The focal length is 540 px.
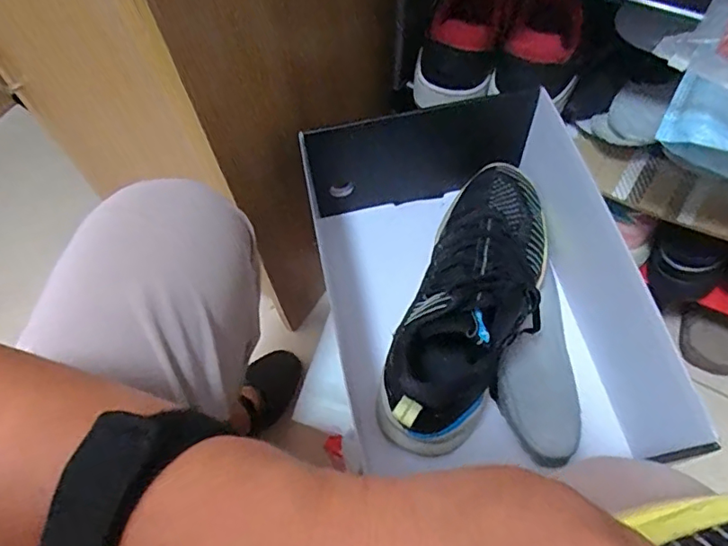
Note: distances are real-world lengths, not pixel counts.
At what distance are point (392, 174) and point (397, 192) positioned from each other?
26 millimetres

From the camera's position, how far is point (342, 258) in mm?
622

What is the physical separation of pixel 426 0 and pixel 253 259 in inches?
13.84

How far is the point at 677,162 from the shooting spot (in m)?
0.57

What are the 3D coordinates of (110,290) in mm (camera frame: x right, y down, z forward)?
(-148, 10, 314)

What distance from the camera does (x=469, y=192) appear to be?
21.11 inches

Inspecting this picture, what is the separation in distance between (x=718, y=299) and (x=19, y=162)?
125.0 centimetres

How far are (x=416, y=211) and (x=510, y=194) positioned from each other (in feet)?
0.40

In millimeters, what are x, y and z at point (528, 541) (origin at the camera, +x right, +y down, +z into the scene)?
(39, 64, 127)

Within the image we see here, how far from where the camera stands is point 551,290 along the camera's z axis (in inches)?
21.10

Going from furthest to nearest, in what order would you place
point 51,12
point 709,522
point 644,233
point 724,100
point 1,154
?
point 1,154
point 644,233
point 51,12
point 724,100
point 709,522

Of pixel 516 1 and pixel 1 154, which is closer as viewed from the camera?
pixel 516 1

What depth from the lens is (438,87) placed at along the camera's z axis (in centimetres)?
58.0

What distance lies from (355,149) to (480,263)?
6.79 inches

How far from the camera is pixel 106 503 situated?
0.14 metres

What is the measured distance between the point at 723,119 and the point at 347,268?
383 mm

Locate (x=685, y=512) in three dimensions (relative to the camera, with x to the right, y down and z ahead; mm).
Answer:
(115, 85, 191)

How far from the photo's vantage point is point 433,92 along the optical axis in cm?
58.2

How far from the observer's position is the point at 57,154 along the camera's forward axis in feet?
3.64

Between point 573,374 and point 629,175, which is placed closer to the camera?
point 573,374

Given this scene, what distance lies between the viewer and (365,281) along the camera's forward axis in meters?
0.64

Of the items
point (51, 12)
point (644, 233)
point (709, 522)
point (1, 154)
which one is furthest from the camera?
point (1, 154)
